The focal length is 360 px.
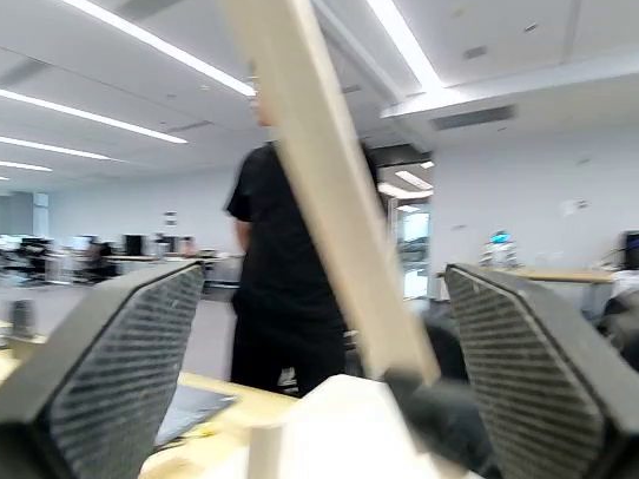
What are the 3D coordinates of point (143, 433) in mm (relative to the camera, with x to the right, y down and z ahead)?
(-36, 40, 71)

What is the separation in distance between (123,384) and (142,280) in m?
0.02

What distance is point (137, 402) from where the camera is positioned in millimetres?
69

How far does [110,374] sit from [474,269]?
80 mm

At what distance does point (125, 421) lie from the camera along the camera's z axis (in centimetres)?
6.6

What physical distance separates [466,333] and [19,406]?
8.4 cm

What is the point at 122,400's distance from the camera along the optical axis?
0.212 ft

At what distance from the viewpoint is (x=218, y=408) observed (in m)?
0.84

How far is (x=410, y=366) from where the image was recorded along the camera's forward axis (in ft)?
0.49

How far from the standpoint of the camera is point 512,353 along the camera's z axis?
0.06 meters

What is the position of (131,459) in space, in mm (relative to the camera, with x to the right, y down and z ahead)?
(-37, 43, 69)

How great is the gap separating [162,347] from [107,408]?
0.02m

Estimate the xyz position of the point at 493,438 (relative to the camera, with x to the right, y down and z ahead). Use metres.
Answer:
(0.036, 0.041, 0.071)

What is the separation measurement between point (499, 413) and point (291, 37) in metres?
0.15

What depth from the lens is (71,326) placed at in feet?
0.20

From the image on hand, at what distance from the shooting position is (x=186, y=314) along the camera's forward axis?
0.09 metres

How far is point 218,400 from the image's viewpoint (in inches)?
34.89

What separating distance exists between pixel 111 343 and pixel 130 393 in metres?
0.01
